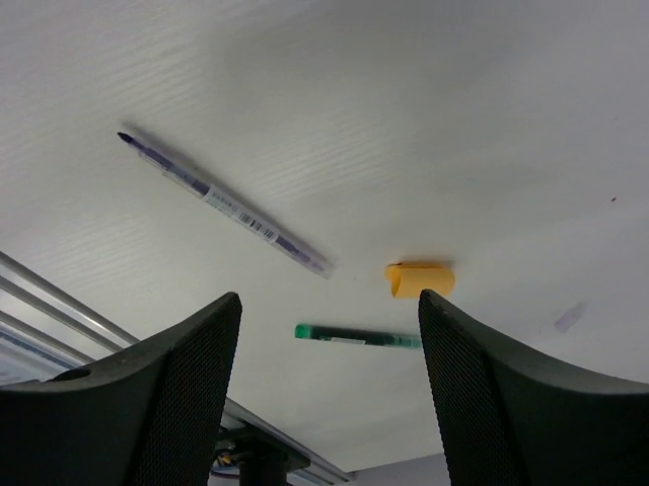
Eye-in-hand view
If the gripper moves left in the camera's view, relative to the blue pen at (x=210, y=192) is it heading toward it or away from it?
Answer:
toward it
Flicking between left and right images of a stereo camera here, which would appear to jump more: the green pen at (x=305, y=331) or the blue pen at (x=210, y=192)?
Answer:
the blue pen
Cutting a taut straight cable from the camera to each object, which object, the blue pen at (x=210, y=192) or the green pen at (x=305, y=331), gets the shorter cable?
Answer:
the blue pen
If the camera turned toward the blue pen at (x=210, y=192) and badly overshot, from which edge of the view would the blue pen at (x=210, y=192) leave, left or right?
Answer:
right
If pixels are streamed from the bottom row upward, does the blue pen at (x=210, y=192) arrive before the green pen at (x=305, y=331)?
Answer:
no
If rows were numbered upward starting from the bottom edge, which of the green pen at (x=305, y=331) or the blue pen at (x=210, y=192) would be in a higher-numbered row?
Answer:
the blue pen
